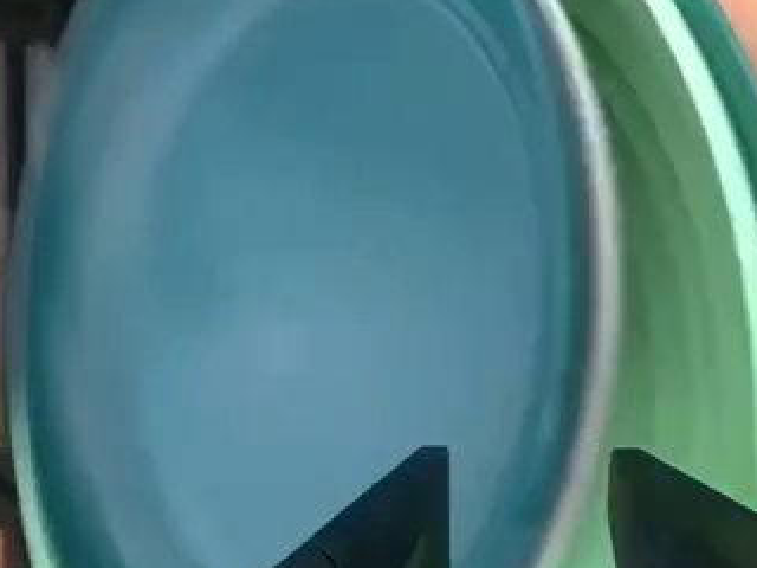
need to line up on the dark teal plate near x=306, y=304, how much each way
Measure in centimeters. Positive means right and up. [-5.1, 0.1]
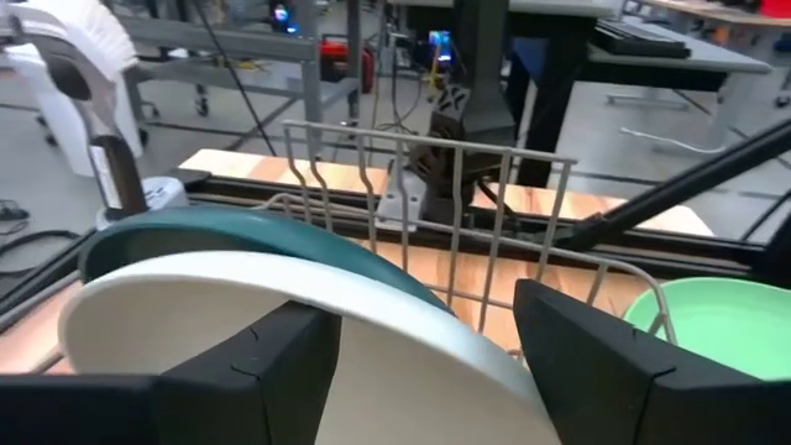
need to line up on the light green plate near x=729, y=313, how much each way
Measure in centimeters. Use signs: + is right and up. [27.9, -13.4]
